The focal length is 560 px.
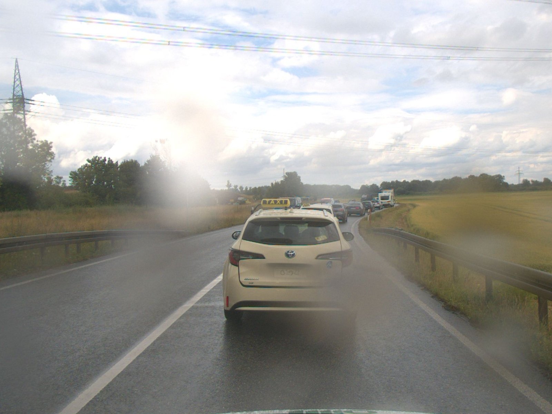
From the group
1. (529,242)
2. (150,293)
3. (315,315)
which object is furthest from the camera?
(529,242)

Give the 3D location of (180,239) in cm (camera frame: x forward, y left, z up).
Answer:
(2401, 406, -132)

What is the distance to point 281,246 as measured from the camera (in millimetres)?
6541

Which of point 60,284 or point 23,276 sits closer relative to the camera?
point 60,284

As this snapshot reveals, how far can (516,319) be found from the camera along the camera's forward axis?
6.75 metres

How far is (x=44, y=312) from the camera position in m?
8.15

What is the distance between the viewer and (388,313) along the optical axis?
788 cm

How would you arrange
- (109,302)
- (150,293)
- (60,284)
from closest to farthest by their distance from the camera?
(109,302)
(150,293)
(60,284)

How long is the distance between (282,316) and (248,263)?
2.29ft

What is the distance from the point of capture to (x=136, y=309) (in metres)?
8.26

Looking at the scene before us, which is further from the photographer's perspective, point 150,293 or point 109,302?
point 150,293

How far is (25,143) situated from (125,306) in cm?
7867

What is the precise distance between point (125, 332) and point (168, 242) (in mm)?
15738

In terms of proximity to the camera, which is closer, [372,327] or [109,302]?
[372,327]

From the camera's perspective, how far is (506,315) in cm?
696

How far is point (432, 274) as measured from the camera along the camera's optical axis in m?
11.5

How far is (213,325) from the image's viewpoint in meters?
6.71

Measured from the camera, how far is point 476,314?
7.45 meters

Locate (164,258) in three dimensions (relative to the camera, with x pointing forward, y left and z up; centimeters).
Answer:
(1576, 312, -138)

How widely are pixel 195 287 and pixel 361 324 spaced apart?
14.8 feet

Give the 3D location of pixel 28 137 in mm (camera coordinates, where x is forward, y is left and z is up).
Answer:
(76616, 33180, 8870)

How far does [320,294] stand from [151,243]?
51.2 feet

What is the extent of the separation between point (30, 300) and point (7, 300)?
329 millimetres
